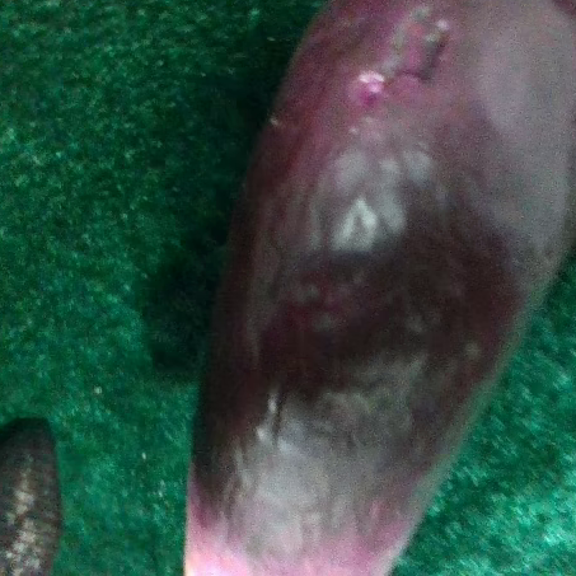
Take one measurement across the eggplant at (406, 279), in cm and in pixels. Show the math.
Physical span ≈ 4.2 cm
Endpoints: (232, 227), (526, 316)
Span in pixels = √((526 - 232)² + (316 - 227)²) = 307 px
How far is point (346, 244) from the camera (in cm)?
9.5
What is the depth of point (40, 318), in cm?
14.4
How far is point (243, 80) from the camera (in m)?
0.126
